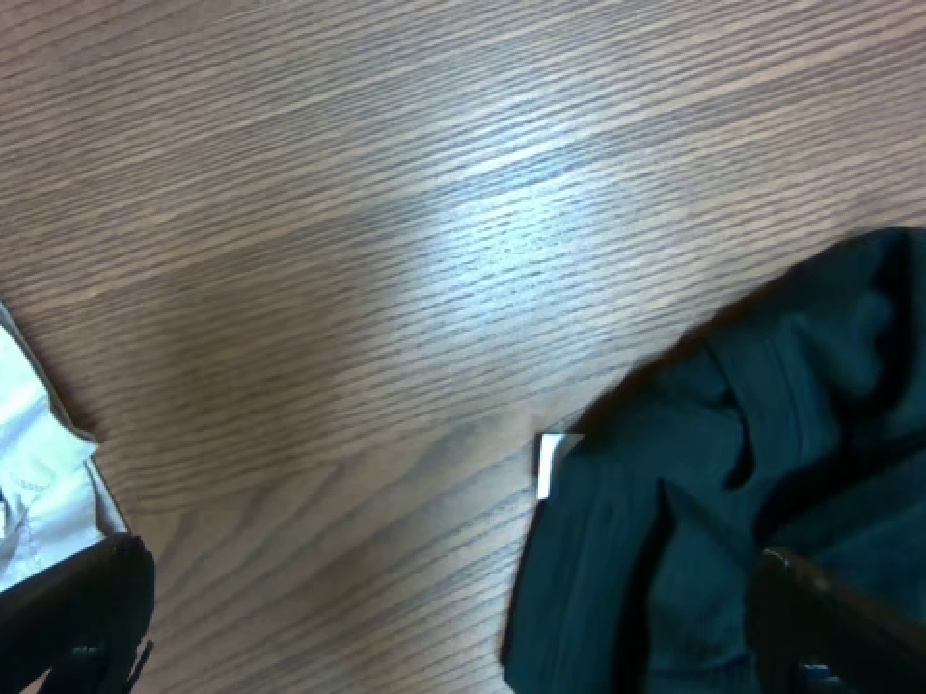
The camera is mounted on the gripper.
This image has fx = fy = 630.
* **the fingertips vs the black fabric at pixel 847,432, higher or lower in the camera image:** Lower
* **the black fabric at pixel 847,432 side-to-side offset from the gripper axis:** Right: 14.8 centimetres
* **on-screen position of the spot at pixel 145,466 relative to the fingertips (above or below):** Above
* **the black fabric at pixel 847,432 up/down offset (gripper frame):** Down: 5.9 centimetres
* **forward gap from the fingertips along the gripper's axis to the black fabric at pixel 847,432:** 12.5 centimetres
